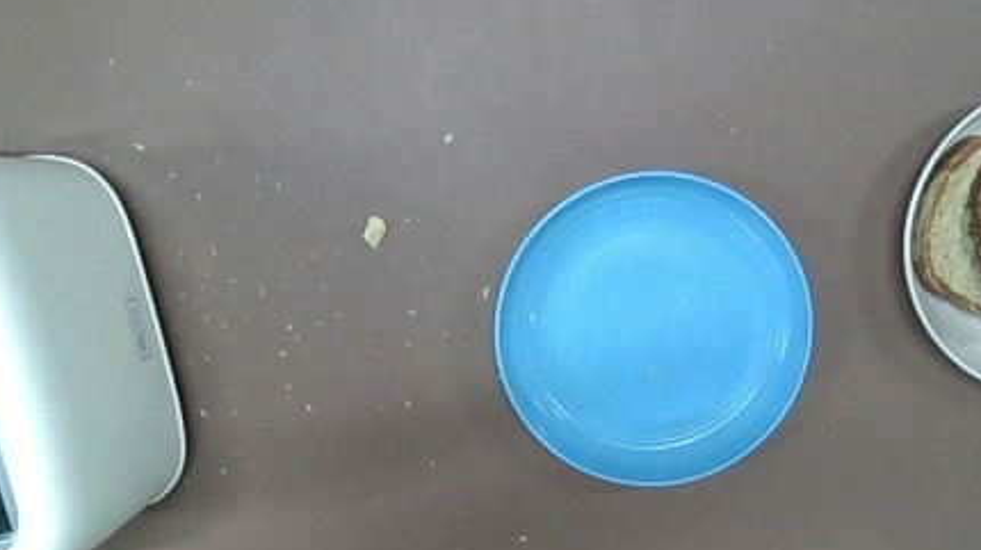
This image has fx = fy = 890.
Estimate the distance from the camera to the blue plate.
(A) 212.8 cm
(B) 412.0 cm
(C) 109.9 cm
(D) 56.7 cm
D
Determine whether the blue plate is wider than 49 cm.
(A) Yes
(B) No
B
